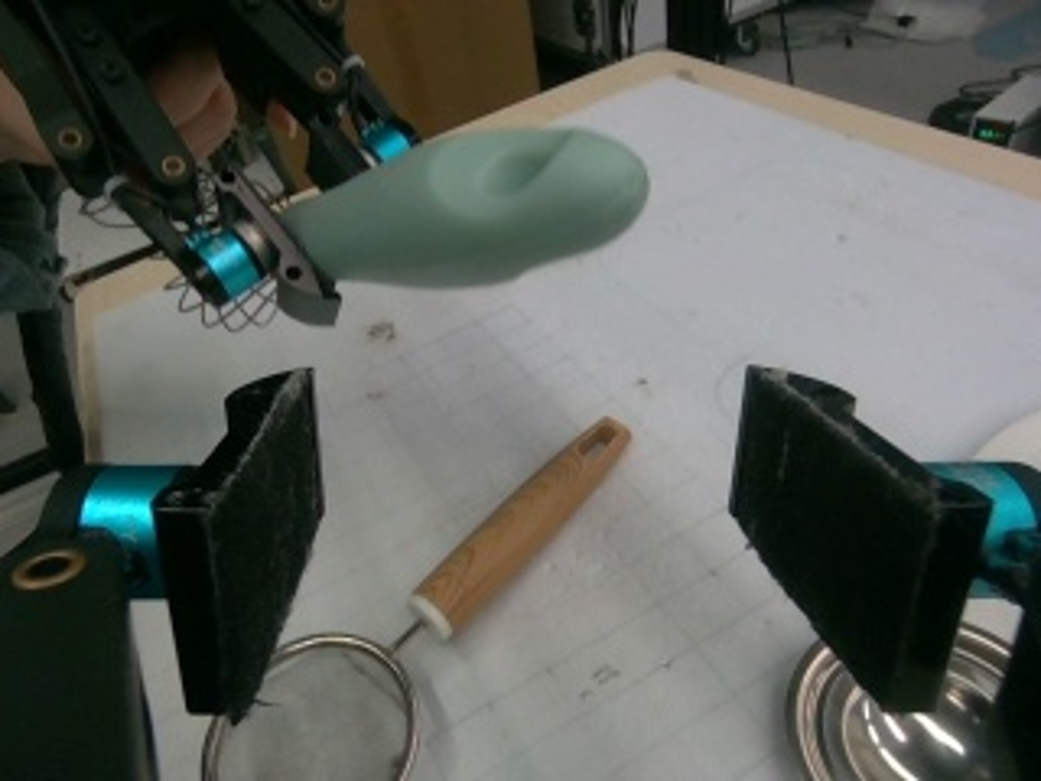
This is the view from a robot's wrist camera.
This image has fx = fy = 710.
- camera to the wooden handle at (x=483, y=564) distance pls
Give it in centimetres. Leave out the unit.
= 25.6
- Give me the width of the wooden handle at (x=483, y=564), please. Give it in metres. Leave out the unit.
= 0.022
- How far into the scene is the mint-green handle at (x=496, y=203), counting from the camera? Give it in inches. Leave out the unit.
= 3.9
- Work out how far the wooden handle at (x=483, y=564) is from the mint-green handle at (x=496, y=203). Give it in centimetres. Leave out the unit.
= 18.2
